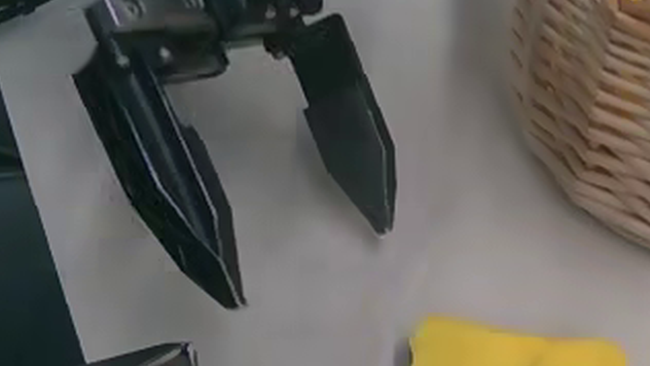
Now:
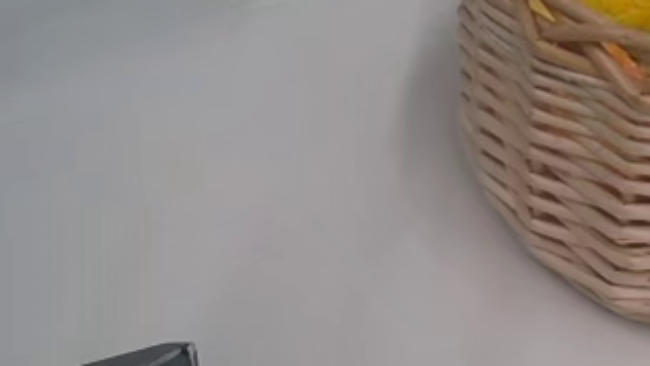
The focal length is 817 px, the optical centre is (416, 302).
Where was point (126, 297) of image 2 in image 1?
hidden
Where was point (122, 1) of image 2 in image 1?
out of view
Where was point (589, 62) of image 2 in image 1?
out of view
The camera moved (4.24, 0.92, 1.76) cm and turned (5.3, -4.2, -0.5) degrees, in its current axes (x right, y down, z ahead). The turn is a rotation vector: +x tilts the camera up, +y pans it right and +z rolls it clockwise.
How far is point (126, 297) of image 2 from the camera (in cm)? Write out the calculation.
Match in image 1: hidden, so can't triangulate
Estimated depth: about 28.7 cm
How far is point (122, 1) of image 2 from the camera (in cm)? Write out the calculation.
Match in image 1: out of view, so can't triangulate
Estimated depth: about 39.5 cm
